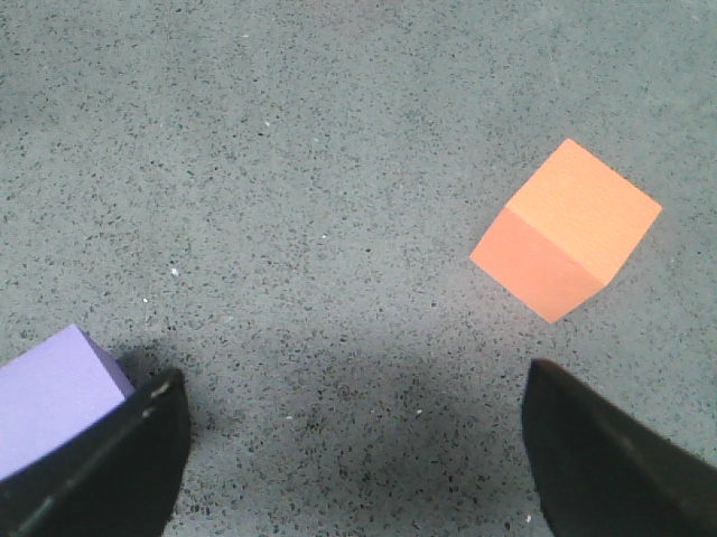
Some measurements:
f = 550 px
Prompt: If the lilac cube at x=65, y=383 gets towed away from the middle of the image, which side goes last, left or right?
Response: right

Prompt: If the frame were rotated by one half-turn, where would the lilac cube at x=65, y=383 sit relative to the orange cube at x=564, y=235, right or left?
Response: right

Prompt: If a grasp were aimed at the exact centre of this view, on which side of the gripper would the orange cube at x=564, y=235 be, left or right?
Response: right

